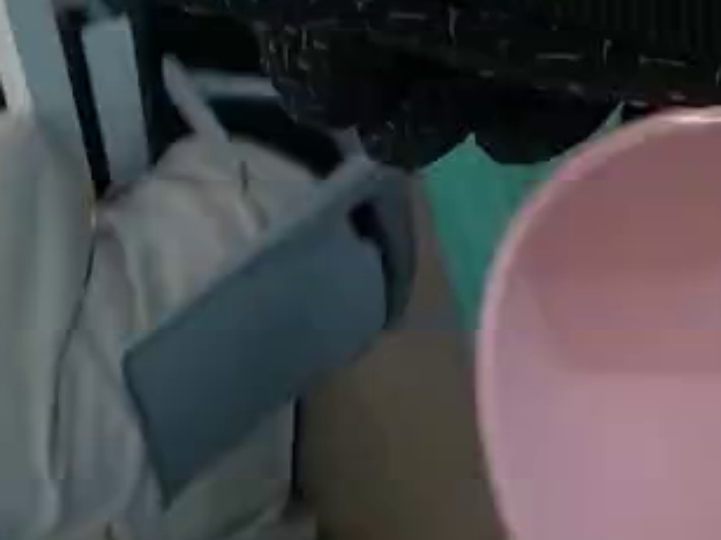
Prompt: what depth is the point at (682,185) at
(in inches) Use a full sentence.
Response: From where the picture was taken, the point at (682,185) is about 7.1 in away.

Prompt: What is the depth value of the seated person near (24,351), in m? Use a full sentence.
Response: The estimated depth of the seated person near (24,351) from the camera is 0.886 m.

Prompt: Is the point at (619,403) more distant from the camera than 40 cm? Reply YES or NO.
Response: NO

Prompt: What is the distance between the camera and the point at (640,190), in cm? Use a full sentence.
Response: From the lens, the point at (640,190) is about 18.1 cm away.

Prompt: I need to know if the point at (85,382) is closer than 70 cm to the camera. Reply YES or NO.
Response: NO

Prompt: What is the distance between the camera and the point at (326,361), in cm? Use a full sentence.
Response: The depth of the point at (326,361) is 111.4 cm.

